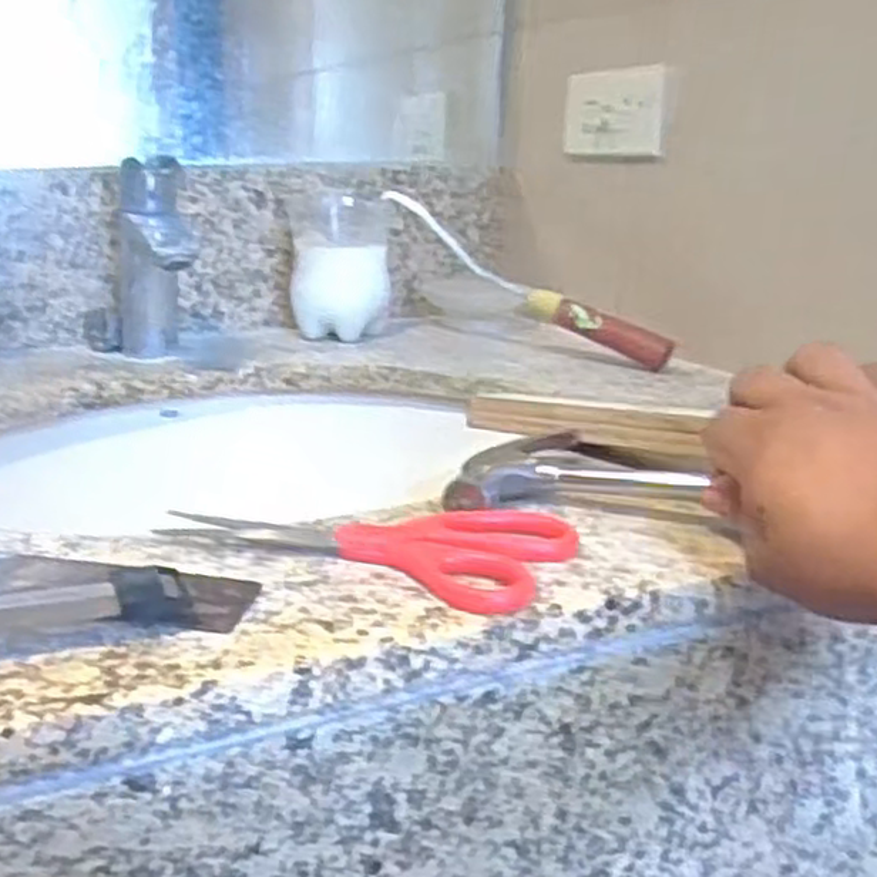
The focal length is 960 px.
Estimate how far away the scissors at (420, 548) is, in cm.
42.4
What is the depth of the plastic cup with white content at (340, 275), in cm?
90.3
